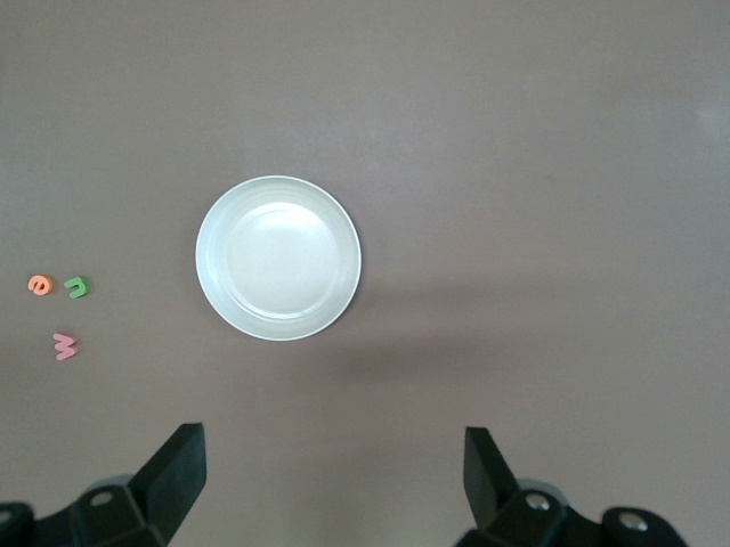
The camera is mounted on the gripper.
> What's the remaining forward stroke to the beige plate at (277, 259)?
approx. 39.2 cm
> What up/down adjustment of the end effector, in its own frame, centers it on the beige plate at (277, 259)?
3.5 cm up
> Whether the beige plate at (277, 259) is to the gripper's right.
no
